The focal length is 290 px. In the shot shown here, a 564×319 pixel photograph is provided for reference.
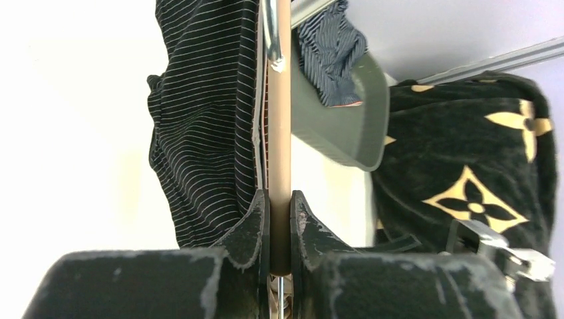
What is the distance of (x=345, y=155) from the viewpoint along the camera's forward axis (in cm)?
51.6

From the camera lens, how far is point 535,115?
0.558 meters

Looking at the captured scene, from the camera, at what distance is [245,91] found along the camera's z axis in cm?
15.7

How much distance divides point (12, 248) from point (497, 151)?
2.316ft

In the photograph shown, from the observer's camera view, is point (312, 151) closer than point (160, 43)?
No

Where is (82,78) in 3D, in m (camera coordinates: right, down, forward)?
(-0.219, -0.088, 0.304)

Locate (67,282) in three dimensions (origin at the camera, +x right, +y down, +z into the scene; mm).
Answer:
(-25, 14, 32)

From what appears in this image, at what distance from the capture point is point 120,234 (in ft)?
1.024

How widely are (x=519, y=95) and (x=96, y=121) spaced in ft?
2.376

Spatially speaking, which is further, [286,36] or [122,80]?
[122,80]

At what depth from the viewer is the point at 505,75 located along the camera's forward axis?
0.614 m

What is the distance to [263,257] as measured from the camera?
7.0 centimetres

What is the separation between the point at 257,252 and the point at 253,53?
0.110 metres

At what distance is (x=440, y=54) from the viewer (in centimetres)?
69.6

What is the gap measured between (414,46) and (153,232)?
0.671 metres

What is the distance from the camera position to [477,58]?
0.702m

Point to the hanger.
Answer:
[279, 100]

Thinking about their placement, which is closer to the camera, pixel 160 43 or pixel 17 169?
pixel 17 169
